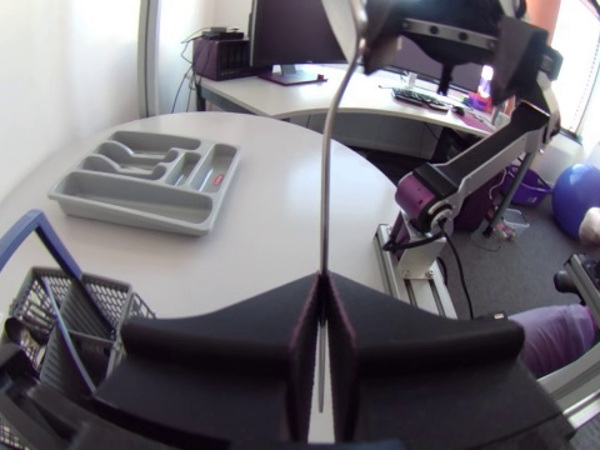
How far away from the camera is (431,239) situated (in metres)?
0.34

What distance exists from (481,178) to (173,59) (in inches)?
59.95

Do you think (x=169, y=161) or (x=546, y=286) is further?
(x=546, y=286)

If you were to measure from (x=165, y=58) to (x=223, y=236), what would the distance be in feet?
4.00

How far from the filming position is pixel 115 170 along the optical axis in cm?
51.0

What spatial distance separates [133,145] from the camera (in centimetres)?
60.9

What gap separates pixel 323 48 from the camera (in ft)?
4.09

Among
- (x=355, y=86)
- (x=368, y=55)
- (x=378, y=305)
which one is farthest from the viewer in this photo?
(x=355, y=86)

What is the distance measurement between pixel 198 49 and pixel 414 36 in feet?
4.33

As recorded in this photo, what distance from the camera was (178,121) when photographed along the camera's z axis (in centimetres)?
78.0

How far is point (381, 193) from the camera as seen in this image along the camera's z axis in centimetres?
61.1

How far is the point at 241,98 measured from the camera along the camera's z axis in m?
1.00

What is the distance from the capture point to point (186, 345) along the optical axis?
42mm

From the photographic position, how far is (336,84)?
4.487 ft

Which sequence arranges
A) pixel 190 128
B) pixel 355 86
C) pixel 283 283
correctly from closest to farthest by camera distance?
pixel 283 283 < pixel 190 128 < pixel 355 86

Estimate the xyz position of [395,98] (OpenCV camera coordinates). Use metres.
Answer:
(0.500, -0.668, 1.329)

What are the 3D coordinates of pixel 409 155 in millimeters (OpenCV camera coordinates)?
(958, -604, 2305)

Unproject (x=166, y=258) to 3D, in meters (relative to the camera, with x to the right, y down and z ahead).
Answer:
(-0.206, 0.054, 0.404)

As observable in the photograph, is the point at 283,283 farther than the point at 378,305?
Yes

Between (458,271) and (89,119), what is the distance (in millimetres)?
1865

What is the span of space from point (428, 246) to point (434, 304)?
0.08 meters

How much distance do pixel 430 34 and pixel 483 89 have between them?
1.98 metres

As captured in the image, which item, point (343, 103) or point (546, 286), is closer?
point (343, 103)
